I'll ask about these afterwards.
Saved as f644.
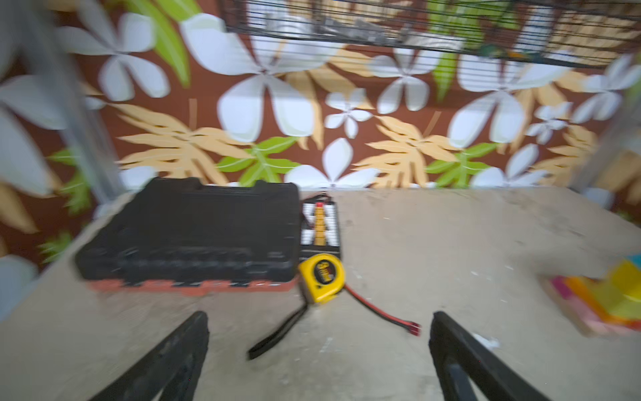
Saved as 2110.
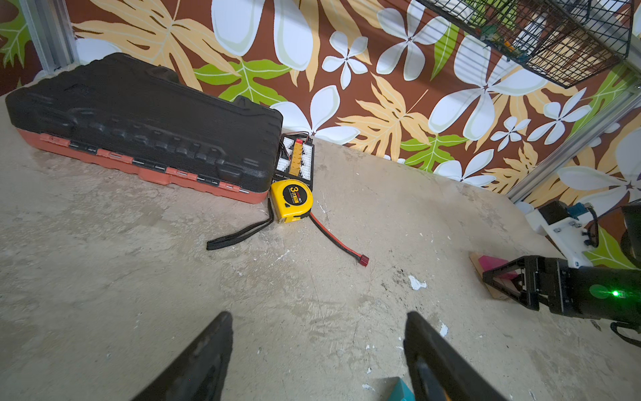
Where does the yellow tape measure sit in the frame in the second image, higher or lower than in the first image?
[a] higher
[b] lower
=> [a] higher
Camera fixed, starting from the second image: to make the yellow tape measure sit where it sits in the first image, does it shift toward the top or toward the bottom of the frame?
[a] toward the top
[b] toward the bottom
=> [b] toward the bottom
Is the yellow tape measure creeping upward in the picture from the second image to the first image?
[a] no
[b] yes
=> [a] no
